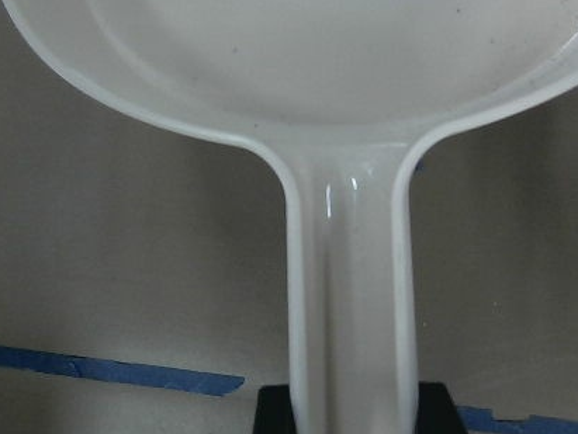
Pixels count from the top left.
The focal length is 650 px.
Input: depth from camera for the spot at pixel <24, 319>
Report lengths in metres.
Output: 0.31
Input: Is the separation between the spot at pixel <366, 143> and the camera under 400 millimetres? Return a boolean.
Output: True
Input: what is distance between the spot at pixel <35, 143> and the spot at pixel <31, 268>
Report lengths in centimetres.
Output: 6
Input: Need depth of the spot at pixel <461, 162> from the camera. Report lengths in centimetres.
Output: 28
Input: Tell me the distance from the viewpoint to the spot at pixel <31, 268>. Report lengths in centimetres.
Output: 31
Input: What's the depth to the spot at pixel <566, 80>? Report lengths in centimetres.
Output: 16
